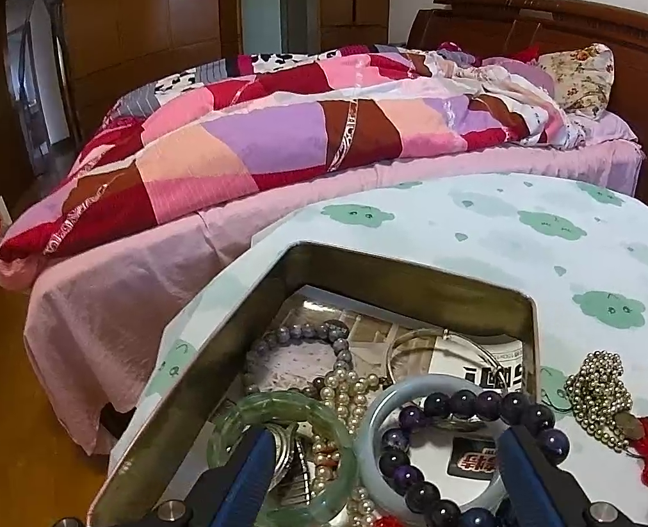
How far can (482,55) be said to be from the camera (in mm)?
1856

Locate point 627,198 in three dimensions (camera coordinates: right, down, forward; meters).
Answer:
(0.374, -0.100, 0.386)

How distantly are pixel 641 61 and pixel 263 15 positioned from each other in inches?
129.98

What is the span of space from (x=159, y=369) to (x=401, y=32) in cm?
345.2

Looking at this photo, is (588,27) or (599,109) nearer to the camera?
(599,109)

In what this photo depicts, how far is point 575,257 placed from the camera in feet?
0.962

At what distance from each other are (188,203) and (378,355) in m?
0.598

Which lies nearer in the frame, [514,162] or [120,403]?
[120,403]

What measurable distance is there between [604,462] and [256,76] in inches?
46.65

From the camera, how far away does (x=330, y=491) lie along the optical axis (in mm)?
127

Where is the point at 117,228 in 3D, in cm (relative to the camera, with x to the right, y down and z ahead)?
(-39.1, -8.0, 67.3)

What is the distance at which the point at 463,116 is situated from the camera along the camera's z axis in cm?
99.1

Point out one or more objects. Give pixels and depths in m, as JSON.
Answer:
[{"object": "tin box", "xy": [247, 298], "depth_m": 0.196}, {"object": "tabletop", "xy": [606, 272], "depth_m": 0.275}]

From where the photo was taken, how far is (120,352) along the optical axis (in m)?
0.708

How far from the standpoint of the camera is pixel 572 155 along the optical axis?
101.0 centimetres

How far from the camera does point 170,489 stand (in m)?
0.148

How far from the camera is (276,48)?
351.3 centimetres

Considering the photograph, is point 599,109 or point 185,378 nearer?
point 185,378
